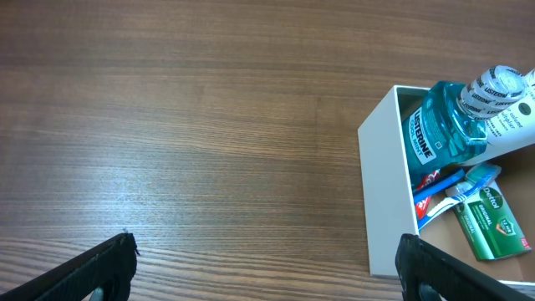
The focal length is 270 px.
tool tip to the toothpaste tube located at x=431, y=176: 29.0 cm
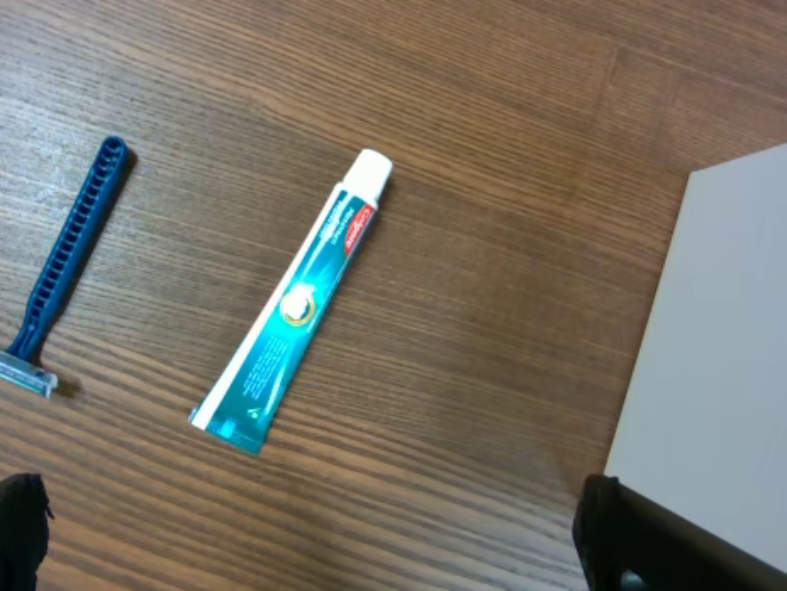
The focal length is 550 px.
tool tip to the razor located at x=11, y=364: 17.9 cm
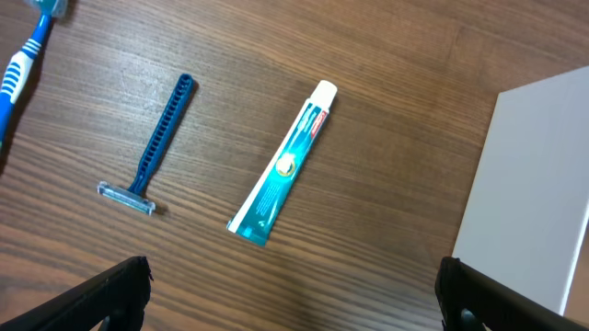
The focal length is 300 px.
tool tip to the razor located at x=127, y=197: 18.0 cm
